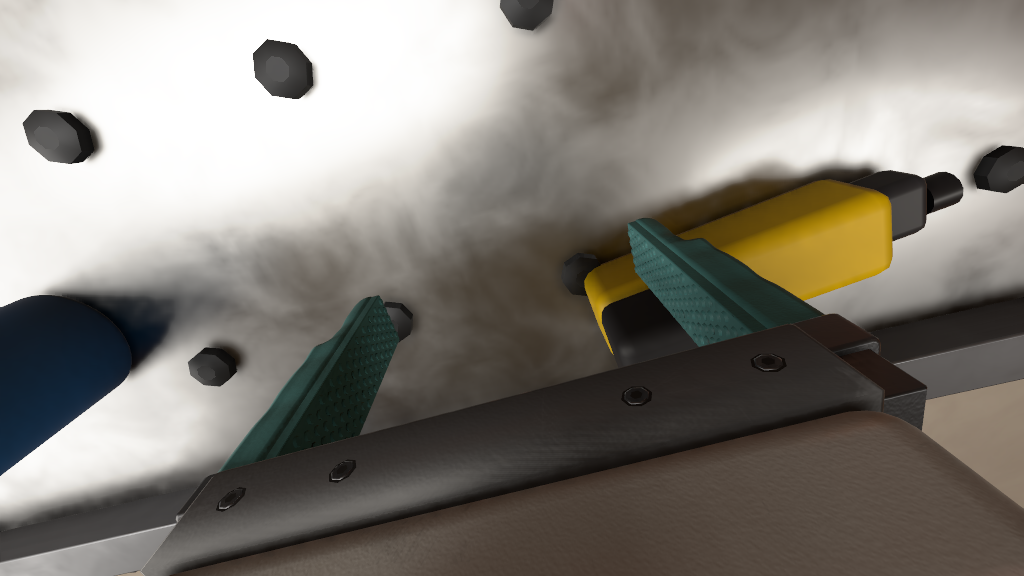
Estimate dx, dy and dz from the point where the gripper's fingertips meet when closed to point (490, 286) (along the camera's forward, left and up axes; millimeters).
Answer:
(91, 12, -1)

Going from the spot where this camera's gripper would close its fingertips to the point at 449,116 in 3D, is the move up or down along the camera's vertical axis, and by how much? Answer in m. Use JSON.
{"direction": "up", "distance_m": 0.093}

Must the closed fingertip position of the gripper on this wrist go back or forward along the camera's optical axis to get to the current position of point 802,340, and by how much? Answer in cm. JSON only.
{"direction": "back", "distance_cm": 11.8}

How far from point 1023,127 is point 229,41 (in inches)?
17.68

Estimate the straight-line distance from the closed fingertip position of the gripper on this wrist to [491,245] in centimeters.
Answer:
8.4

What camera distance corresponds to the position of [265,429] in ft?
0.360

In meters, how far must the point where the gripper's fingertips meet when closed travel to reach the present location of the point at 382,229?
0.112

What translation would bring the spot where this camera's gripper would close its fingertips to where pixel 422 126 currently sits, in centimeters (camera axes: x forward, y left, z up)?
(5.0, 4.8, 8.9)

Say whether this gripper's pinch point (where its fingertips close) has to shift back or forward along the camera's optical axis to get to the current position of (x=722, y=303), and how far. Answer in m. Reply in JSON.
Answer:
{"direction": "back", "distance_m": 0.083}

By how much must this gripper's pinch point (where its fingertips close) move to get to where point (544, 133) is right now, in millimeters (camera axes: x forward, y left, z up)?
(53, -20, 86)

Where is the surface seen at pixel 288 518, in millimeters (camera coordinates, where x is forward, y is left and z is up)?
(65, 34, -35)

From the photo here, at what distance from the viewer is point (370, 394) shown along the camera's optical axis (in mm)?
151

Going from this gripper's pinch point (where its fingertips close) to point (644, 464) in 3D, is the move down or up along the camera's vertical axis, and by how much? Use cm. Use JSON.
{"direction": "down", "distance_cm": 2.5}

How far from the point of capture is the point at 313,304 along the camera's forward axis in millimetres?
277

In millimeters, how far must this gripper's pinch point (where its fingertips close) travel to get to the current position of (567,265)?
88

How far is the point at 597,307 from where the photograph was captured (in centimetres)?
23.6

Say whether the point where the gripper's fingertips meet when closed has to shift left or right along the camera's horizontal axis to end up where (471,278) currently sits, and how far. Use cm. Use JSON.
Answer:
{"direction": "left", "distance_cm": 2.5}

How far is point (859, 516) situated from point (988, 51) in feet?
1.091

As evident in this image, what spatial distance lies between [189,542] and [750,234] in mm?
248

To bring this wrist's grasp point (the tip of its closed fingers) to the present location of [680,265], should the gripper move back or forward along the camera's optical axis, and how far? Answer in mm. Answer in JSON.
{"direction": "back", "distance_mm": 58}
